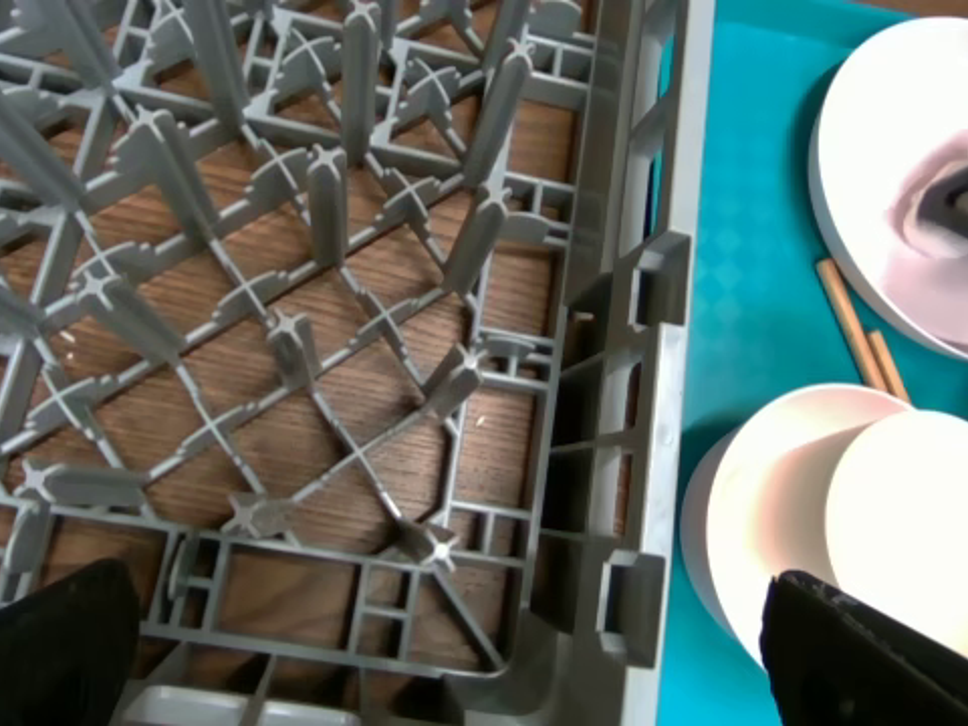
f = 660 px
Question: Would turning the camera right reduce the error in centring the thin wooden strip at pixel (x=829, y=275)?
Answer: Yes

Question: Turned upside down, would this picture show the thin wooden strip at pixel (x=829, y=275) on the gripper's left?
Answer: Yes

